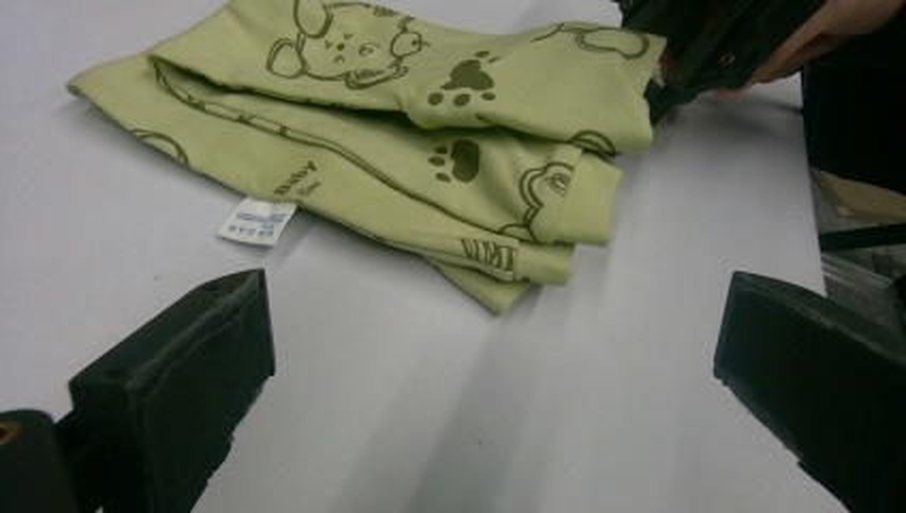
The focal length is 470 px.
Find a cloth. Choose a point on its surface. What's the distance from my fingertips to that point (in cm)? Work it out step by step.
Where the fingertips would meet: at (492, 287), depth ≈ 11.4 cm
Cloth: at (428, 137), depth ≈ 21.6 cm
Forward = object depth − fingertip depth = 21.6 − 11.4 = 10.2 cm
Right of the fingertips ≈ -2.1 cm
Down from the fingertips ≈ -6.3 cm
Total distance = √(forward² + right² + down²) = √(10.2² + (-2.1)² + (-6.3)²) = 12.2 cm
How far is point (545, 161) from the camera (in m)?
0.197
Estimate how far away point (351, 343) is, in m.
0.163
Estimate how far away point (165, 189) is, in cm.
18.8
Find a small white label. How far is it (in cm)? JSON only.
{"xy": [257, 221], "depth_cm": 18.0}
